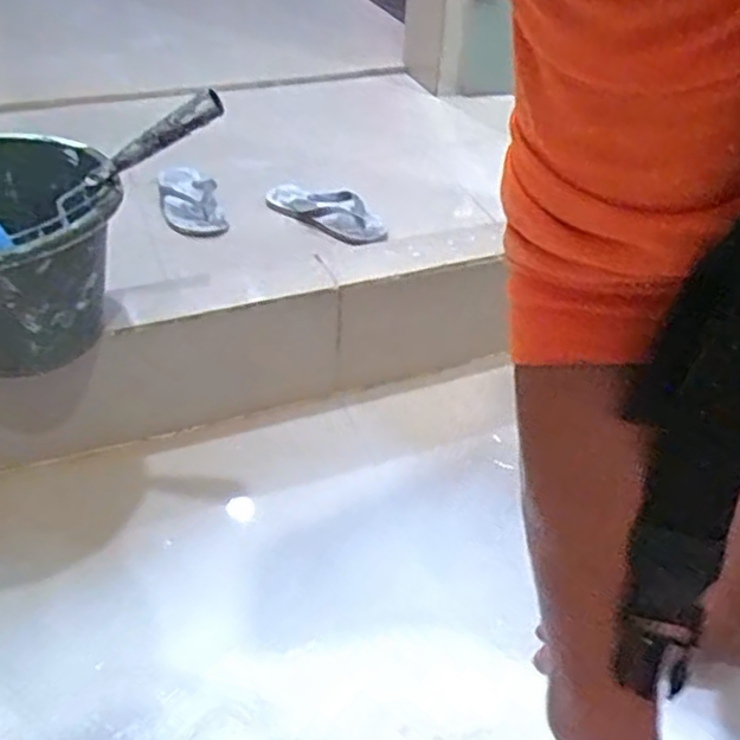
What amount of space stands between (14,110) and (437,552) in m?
1.291

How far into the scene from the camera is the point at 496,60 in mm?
1675

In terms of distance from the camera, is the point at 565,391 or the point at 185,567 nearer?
the point at 565,391

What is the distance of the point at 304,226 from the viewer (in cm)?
126.2

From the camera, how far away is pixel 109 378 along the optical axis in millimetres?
861

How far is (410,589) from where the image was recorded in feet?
2.593

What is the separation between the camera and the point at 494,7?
1.652 meters

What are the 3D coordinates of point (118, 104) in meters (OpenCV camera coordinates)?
(-0.596, -0.625, 1.860)

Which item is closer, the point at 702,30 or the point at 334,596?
the point at 702,30

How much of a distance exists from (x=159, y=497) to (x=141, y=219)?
602 millimetres

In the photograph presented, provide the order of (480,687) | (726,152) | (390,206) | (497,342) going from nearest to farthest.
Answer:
(726,152)
(480,687)
(497,342)
(390,206)

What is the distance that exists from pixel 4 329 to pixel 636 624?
0.625 metres

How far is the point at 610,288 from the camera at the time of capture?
323 millimetres

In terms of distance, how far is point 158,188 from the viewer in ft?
4.389

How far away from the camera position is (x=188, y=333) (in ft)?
2.837

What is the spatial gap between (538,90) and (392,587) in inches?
23.56

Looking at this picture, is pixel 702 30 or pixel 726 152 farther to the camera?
pixel 726 152

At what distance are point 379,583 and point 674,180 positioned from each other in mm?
593

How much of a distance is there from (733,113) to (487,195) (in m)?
1.350

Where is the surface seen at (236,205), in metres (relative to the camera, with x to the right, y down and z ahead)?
(-0.227, -0.276, 1.315)

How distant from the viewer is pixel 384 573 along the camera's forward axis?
803 millimetres

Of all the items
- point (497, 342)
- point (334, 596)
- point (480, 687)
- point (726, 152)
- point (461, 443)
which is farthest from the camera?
point (497, 342)

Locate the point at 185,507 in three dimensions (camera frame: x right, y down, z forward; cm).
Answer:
(-20.7, 15.5, 84.1)
